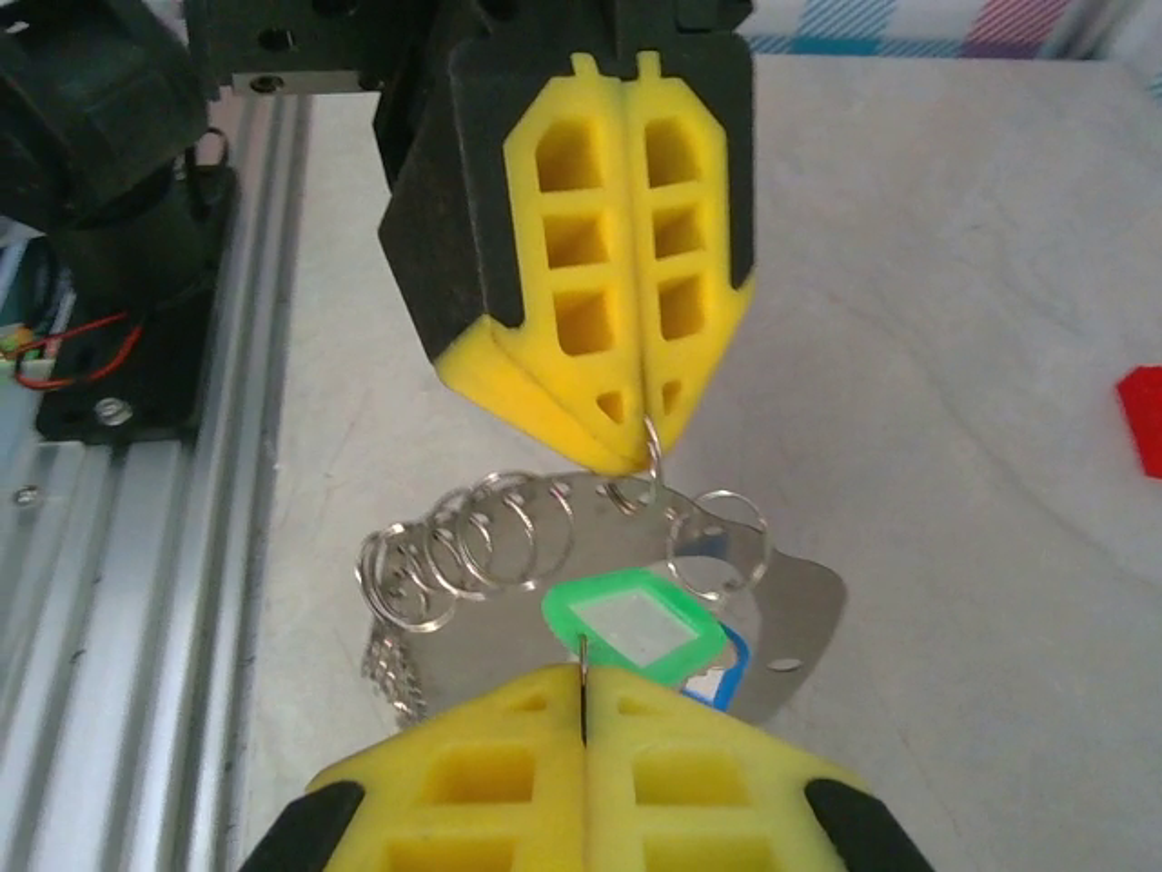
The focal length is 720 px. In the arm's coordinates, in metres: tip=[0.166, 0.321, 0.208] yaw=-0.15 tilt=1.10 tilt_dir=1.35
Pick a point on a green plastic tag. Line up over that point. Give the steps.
Green plastic tag: pixel (643, 625)
Spot straight below the gripper: (505, 866)
Error right in the image ~ 0.011 m
Error up in the image ~ 0.018 m
Image right, in the arm's axes = (cos(yaw), sin(yaw)) = (cos(-0.15), sin(-0.15)) = (0.989, -0.149)
Image up, in the arm's axes = (-sin(yaw), cos(yaw)) = (0.149, 0.989)
Move = error right * image right + error up * image up = 0.011 * (0.989, -0.149) + 0.018 * (0.149, 0.989) = (0.014, 0.016) m
New position = tip + move = (0.166, 0.321) + (0.014, 0.016) = (0.180, 0.337) m
Distance to move = sqrt(0.014**2 + 0.016**2) = 0.021 m
Lined up to begin with (within 0.02 m)? 0.021 >= 0.02, so no
